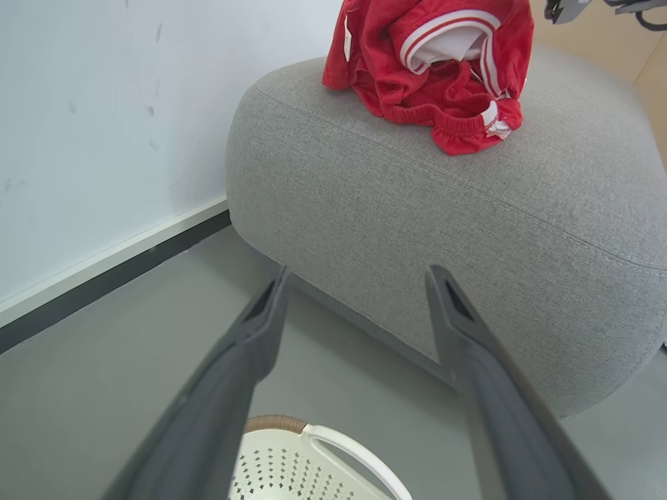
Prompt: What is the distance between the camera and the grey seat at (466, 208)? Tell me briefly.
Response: Around 12.4 inches.

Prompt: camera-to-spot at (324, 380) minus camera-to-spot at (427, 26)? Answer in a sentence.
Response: It's 7.0 inches farther away.

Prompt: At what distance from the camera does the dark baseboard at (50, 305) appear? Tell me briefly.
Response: Maybe 18.0 inches.

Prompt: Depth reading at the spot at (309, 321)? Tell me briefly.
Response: Roughly 21.4 inches from the viewpoint.

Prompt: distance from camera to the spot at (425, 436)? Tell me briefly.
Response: Looks like 17.0 inches.

